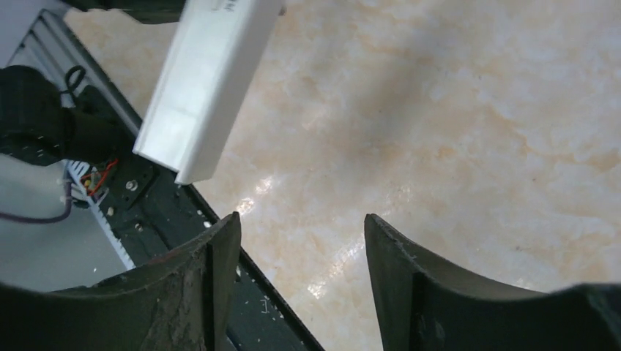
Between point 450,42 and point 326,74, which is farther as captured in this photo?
point 326,74

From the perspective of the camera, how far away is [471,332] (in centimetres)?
5.5

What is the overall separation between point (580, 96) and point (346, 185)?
201 mm

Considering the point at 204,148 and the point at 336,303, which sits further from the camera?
the point at 336,303

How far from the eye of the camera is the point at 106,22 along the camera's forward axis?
0.470 metres

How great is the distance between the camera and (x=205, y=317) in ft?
0.323

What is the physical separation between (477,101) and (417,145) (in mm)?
62

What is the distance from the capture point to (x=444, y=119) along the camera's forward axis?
28.1 cm

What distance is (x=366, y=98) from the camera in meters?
0.310

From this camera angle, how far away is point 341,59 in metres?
0.324

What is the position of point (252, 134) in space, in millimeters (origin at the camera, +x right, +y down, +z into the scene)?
(-65, -48, 354)

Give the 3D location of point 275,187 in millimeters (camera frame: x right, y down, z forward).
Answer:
(-37, 11, 335)

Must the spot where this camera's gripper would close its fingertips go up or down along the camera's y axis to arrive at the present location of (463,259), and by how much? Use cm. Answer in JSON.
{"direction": "down", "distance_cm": 4.8}

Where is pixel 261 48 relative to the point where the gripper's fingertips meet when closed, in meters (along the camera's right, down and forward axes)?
(-0.017, -0.074, -0.018)

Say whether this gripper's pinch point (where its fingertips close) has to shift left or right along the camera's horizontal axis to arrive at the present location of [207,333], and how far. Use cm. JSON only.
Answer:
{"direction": "left", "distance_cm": 2.9}

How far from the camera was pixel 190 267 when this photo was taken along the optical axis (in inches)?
3.41

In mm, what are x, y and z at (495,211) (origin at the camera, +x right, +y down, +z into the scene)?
(152, 28, 258)

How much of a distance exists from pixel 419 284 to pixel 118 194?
0.427 metres

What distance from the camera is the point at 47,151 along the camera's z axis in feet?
1.078

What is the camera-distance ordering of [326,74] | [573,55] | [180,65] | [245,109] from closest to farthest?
[180,65] → [573,55] → [326,74] → [245,109]

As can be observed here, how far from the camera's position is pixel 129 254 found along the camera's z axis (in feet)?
1.278

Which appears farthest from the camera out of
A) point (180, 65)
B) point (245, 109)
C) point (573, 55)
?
point (245, 109)

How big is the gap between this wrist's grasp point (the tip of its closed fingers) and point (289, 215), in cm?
17.8

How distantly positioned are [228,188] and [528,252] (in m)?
0.289

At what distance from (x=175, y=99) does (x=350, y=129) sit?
0.706ft

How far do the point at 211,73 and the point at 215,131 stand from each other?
0.023 m
